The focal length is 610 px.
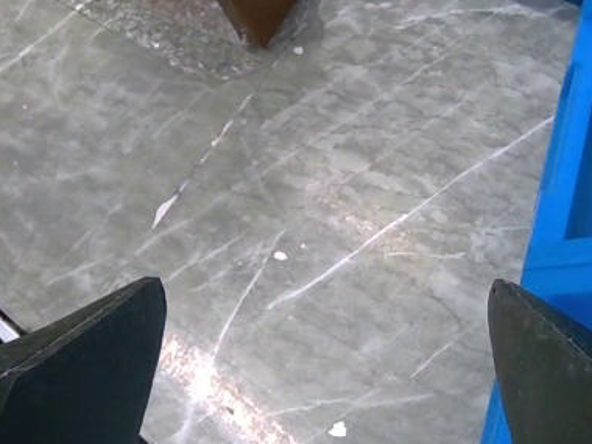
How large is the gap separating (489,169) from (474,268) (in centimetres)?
6.1

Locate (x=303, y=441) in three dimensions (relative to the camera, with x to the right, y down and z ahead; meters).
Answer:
(0.004, 0.122, 0.342)

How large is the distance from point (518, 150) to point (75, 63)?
32.3 cm

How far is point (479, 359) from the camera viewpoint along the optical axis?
0.328m

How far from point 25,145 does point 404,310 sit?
0.297m

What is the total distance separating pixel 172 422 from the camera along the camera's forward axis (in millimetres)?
366

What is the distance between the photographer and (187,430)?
0.362 metres

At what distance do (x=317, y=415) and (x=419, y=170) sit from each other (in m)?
0.155

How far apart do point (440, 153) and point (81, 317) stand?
287mm

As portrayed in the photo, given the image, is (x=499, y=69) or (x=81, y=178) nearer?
(x=499, y=69)

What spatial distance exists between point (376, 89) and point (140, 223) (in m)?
0.176

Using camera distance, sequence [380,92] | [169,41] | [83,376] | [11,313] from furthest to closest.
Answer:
[169,41] → [11,313] → [380,92] → [83,376]

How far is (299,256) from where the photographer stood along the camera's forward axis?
37.3 cm

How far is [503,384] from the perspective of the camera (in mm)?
131

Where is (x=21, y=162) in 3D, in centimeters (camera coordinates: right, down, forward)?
(-19.6, -4.2, 45.1)

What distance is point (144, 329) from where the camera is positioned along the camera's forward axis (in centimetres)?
13.8

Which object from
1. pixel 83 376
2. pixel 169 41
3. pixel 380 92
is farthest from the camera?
pixel 169 41

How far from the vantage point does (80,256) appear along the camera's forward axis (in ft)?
1.364

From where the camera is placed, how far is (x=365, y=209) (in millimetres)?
370

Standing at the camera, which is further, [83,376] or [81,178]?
[81,178]

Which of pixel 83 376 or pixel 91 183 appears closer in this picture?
pixel 83 376

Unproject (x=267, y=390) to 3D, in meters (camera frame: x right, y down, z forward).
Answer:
(-0.016, 0.097, 0.356)

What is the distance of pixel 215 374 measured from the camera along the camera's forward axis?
1.202 feet
